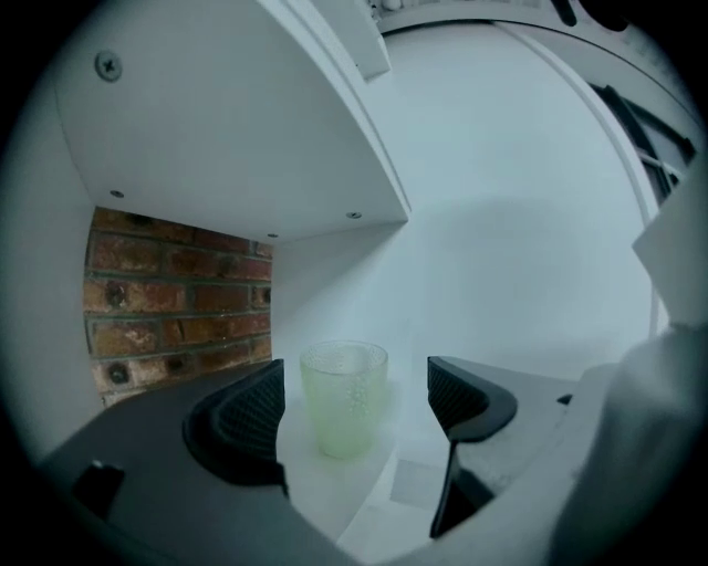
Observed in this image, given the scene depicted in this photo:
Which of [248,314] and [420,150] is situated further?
[248,314]

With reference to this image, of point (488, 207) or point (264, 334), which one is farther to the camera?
point (264, 334)

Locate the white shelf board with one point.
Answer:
(328, 493)

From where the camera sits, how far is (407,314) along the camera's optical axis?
0.162m

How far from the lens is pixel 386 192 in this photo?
0.384ft

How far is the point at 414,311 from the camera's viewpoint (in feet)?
0.526

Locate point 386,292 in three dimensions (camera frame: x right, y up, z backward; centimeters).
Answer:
(3.2, -1.1, -17.2)

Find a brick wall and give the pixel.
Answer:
[176, 310]

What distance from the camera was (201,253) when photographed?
22.1cm

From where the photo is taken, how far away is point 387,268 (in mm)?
172

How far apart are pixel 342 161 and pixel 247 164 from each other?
0.057 m

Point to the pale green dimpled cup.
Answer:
(344, 404)

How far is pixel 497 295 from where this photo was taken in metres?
0.179

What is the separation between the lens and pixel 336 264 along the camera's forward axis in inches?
7.87

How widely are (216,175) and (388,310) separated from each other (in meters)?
0.185

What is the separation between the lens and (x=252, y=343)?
1.018 ft

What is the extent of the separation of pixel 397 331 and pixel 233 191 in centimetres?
19.3

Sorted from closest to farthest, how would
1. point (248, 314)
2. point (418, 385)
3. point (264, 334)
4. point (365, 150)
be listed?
point (365, 150), point (418, 385), point (248, 314), point (264, 334)

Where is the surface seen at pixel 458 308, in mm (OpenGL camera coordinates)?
(134, -36, -198)

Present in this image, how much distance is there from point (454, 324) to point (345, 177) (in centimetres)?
20.8
